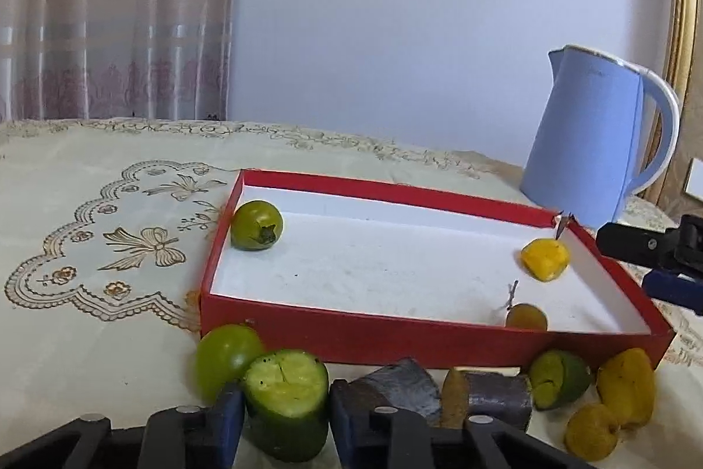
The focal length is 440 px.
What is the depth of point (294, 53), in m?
1.175
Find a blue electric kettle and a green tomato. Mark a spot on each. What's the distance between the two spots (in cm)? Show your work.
Blue electric kettle: pixel (582, 161), depth ≈ 44.0 cm
Green tomato: pixel (226, 350), depth ≈ 17.3 cm
Gap across the image ≈ 43.6 cm
Depth gap = 44.0 - 17.3 = 26.7 cm
Straight-line distance = sqrt(gap across the image^2 + depth gap^2) = sqrt(43.6^2 + 26.7^2) = 51.1 cm
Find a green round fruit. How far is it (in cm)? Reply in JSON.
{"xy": [560, 376], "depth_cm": 18.5}
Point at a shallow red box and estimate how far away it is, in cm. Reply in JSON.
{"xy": [375, 274], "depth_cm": 29.2}
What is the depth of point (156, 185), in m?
0.397
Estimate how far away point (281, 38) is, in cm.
116.5
